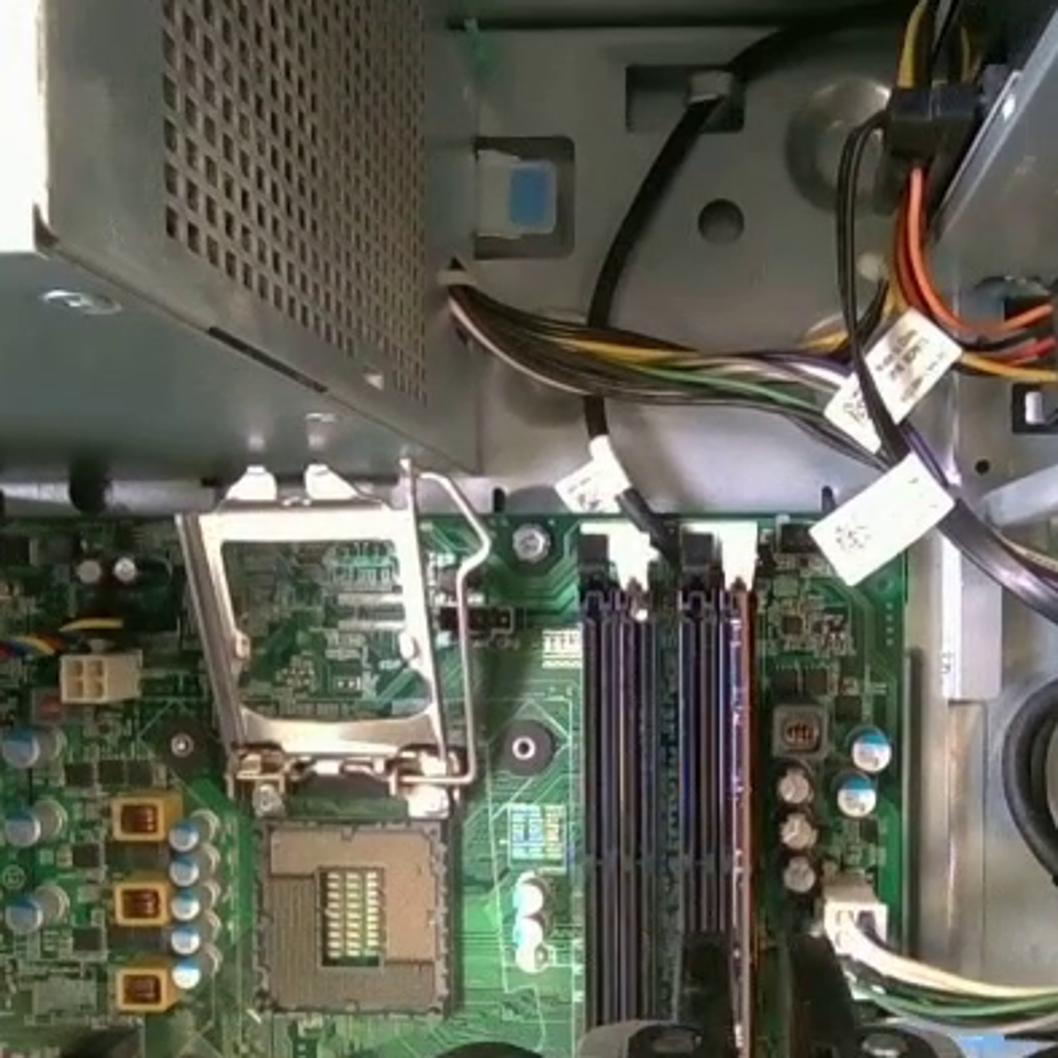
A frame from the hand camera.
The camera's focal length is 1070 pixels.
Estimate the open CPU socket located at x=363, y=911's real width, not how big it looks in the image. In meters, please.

Probably around 0.039 meters.

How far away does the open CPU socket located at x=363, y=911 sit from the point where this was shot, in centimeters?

22.9 centimeters from the camera.

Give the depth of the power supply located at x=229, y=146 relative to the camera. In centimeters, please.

Looks like 11.6 centimeters.

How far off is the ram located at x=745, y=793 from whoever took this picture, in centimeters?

21.2 centimeters from the camera.

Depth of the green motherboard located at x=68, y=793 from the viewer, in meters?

Around 0.231 meters.

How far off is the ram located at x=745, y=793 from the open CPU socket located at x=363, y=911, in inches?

Estimated: 3.5 inches.

